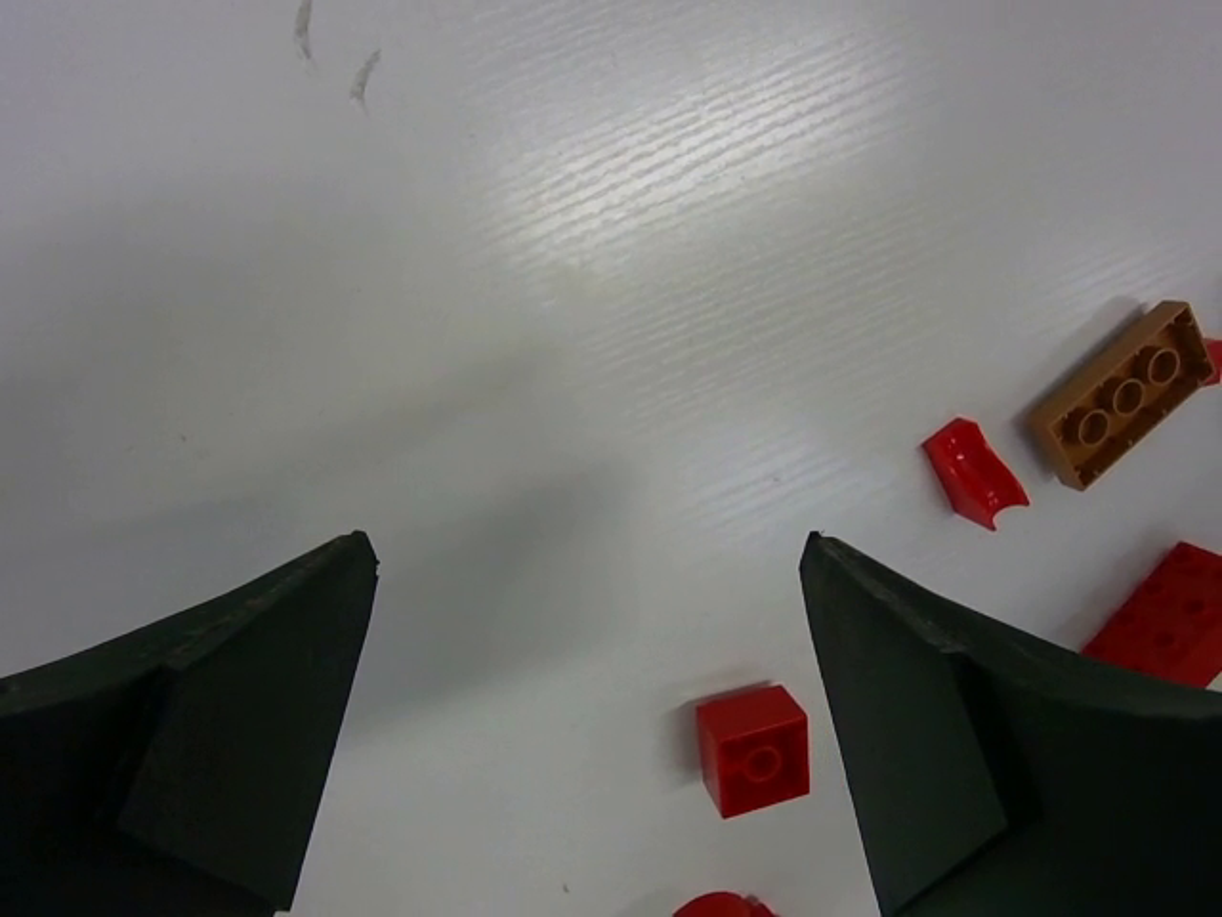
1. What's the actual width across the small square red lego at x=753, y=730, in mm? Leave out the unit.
35
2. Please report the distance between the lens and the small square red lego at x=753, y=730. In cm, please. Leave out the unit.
23.4
